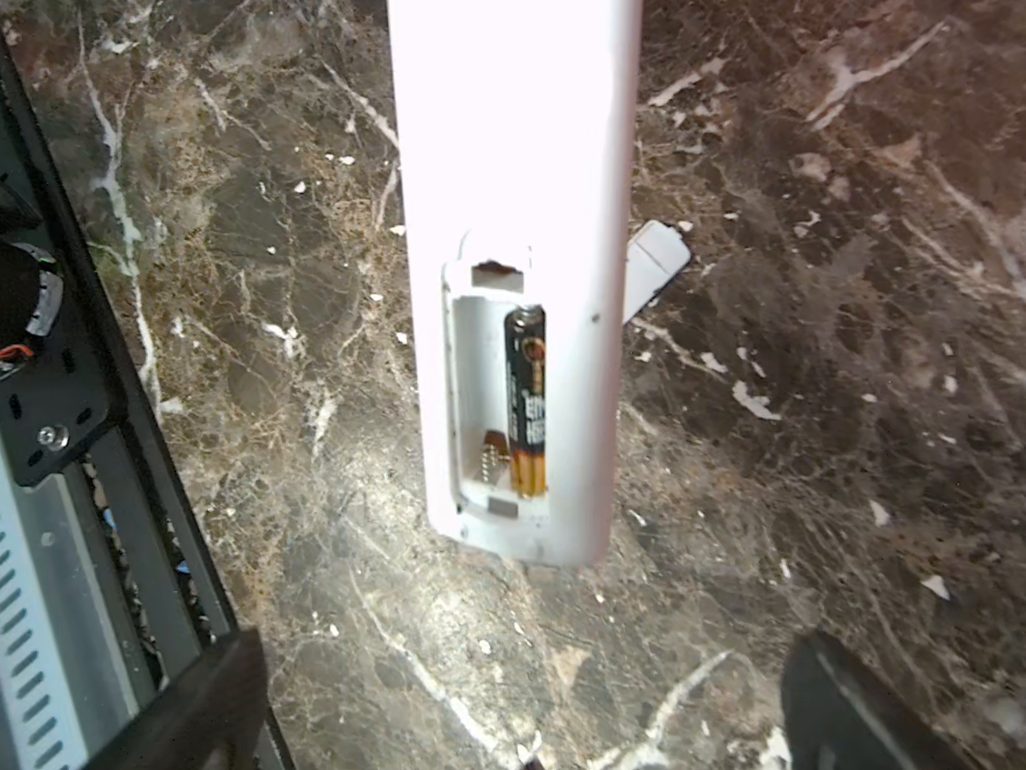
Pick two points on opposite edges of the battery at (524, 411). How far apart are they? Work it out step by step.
Physical size ≈ 4.3 cm
Endpoints: (524, 307), (525, 496)
Size in the image = sqrt((525 - 524)^2 + (496 - 307)^2) = 189 px
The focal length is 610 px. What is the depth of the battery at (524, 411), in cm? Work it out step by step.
Distance = focal length * physical size / size in the image = 610 * 4.3 / 189 = 13.9 cm
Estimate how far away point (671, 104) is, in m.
0.297
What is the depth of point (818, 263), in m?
0.261
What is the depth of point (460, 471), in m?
0.151
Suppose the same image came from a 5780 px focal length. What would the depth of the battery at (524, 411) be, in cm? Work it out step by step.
Distance = focal length * physical size / size in the image = 5780 * 4.3 / 189 = 131.5 cm
